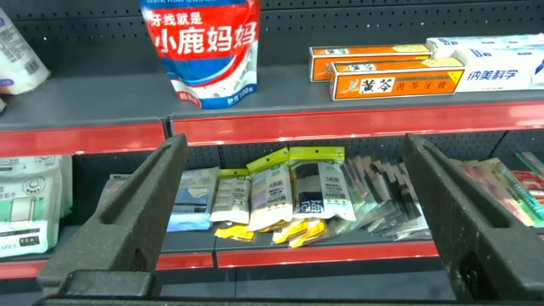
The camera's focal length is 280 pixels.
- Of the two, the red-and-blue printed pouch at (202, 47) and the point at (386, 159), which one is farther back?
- The point at (386, 159).
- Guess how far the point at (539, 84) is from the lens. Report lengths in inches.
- Roughly 17.1 inches.
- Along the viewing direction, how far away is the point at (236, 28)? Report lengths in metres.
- Roughly 0.347 metres.
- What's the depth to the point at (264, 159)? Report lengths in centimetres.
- Roughly 82.9 centimetres.
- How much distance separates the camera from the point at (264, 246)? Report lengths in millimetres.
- Roughly 717 millimetres.
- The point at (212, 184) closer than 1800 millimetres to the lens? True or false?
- True.
